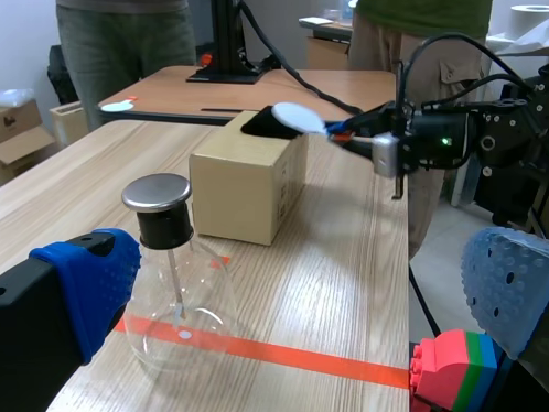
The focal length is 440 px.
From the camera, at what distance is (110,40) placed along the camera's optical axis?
128.6 centimetres

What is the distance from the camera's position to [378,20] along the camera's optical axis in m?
1.129

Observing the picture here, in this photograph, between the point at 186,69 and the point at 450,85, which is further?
the point at 186,69

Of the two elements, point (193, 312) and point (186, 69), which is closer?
point (193, 312)

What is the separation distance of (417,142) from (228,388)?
1.026ft

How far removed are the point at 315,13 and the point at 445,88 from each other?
1.907m

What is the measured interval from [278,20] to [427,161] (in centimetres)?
259.8

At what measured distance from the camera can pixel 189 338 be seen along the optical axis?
34.4 centimetres

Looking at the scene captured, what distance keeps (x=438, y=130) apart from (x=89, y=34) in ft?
3.731

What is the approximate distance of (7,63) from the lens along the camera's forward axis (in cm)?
223.5

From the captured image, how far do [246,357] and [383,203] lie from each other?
0.322 metres

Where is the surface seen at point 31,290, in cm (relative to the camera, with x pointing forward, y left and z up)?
(7.7, 4.4, -1.5)

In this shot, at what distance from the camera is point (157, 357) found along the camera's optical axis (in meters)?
0.344

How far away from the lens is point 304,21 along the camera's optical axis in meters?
2.016

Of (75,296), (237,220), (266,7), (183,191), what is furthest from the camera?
(266,7)

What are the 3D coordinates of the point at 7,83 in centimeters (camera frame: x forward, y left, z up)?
(225.6, 139.7, 64.2)

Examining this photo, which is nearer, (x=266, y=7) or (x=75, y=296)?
(x=75, y=296)

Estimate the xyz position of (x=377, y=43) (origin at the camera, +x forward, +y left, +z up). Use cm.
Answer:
(119.9, -27.9, 44.0)

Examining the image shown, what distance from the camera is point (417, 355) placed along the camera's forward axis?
0.345 meters

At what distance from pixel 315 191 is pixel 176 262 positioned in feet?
1.122

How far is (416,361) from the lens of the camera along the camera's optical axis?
0.342 metres

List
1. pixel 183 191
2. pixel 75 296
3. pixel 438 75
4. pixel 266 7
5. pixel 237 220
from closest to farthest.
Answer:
pixel 75 296 < pixel 183 191 < pixel 237 220 < pixel 438 75 < pixel 266 7

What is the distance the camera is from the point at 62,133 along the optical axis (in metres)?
1.985
